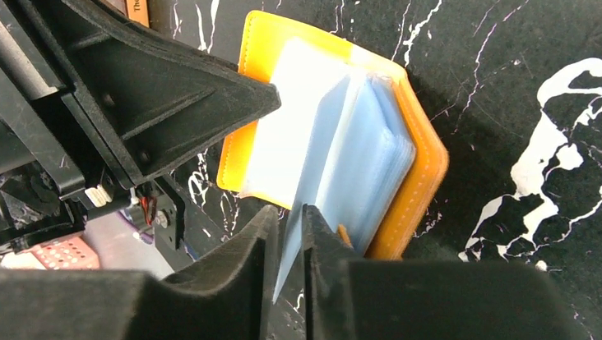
> Distance of the surface at (331, 175) from the lens? A rough figure will do.
Roughly 141 mm
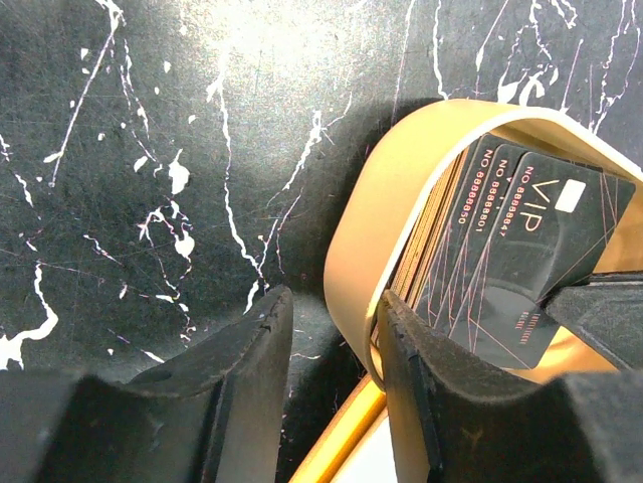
> Distance of the surface at (511, 98) from the lens? A rough figure will do.
Roughly 166 mm
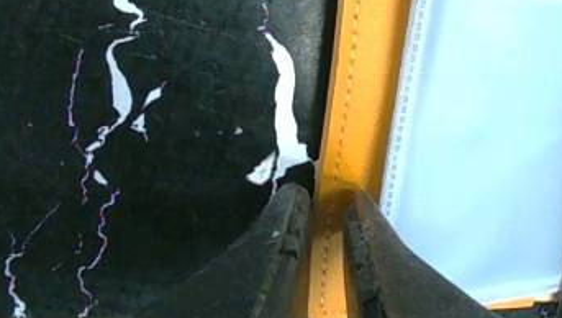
> Distance of the surface at (135, 10) from the lens? A rough figure will do.
Roughly 127 mm
